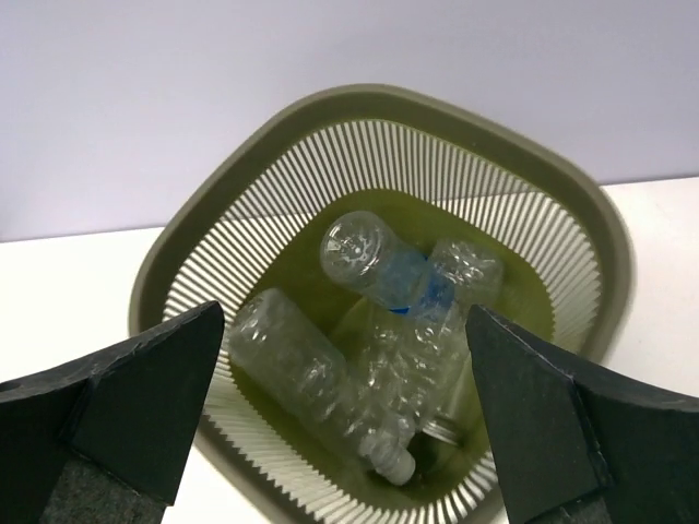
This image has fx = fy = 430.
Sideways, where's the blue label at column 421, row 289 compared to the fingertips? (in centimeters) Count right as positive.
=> +5.7
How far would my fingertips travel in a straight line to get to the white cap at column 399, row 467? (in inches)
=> 11.8
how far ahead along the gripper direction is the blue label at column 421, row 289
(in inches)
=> 5.2
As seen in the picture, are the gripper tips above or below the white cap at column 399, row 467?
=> above
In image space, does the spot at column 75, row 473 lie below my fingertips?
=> yes
